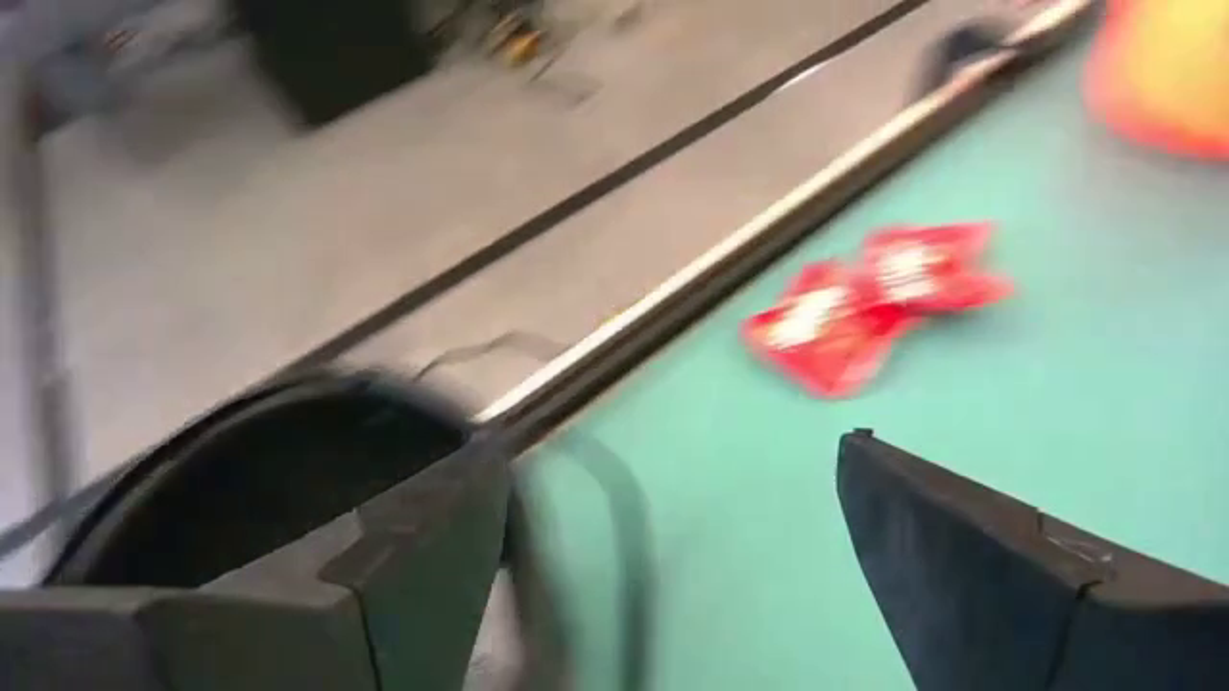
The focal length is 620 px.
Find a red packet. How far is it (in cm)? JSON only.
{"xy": [826, 334], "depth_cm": 37.1}
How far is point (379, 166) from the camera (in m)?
2.112
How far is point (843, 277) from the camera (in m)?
0.398
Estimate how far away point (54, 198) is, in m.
2.303
